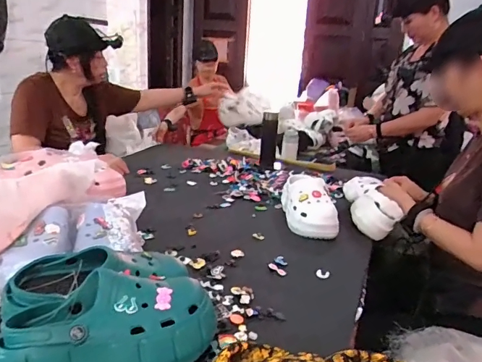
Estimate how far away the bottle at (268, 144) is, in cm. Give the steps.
Edges: (271, 112), (266, 170)
True size ~ 24.7 cm
Size in pixels = sqrt((271 - 266)**2 + (170 - 112)**2) = 58 px
Focal length ~ 410 px
Depth = focal length * true size / size in pixels = 410 * 24.7 / 58 = 174.6 cm
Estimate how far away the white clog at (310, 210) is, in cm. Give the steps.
Edges: (310, 176), (310, 238)
True size ~ 16.6 cm
Size in pixels = 238 - 176 = 62 px
Depth = focal length * true size / size in pixels = 410 * 16.6 / 62 = 109.8 cm
